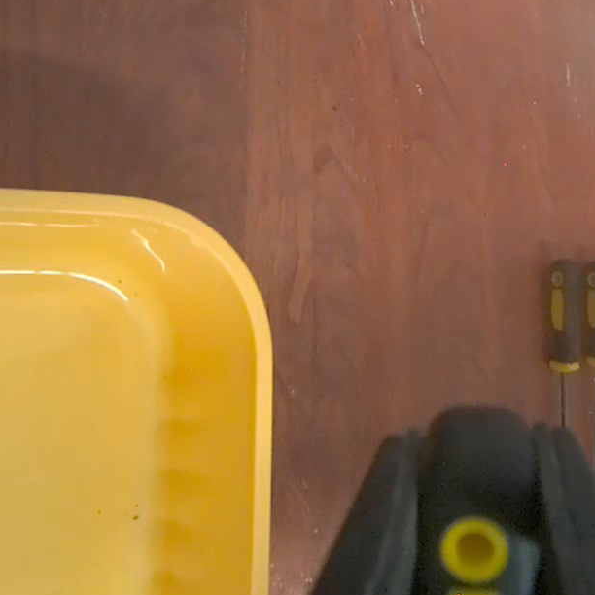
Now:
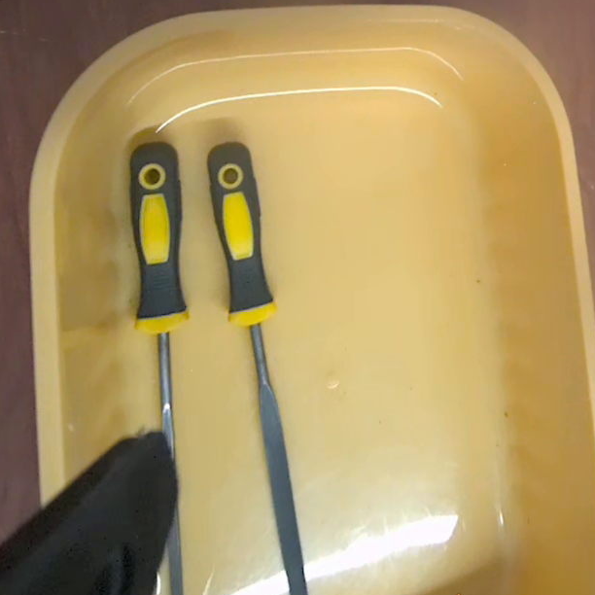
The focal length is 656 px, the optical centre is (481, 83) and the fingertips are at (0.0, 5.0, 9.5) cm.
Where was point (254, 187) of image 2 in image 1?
out of view
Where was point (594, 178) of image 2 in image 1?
[296, 381]
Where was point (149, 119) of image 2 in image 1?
out of view
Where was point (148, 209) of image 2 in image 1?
out of view
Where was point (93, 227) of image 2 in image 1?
out of view
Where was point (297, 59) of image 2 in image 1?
out of view
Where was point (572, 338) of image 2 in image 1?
out of view
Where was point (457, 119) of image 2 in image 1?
[144, 315]
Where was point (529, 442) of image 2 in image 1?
out of view
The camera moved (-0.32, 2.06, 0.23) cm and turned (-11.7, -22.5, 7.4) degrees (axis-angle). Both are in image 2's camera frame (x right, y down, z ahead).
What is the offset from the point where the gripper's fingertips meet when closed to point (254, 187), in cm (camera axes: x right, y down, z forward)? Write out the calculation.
Same point in image 1: out of view, so can't triangulate
Depth ≈ 24.6 cm
Right of the camera ≈ -8.5 cm
Down from the camera ≈ 3.7 cm
Offset = (right, down, depth) − fingertips = (-8.5, 3.7, 24.6) − (0.0, 5.0, 9.5) = (-8.5, -1.3, 15.1) cm
Between the fingers? no
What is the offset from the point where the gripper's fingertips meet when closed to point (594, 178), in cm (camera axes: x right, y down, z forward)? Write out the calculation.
Same point in image 1: (296, 381)
Lens distortion: small, but non-square pixels can throw off triangulation
Depth ≈ 31.3 cm
Right of the camera ≈ 5.4 cm
Down from the camera ≈ 4.3 cm
Offset = (right, down, depth) − fingertips = (5.4, 4.3, 31.3) − (0.0, 5.0, 9.5) = (5.4, -0.7, 21.8) cm
Between the fingers? no
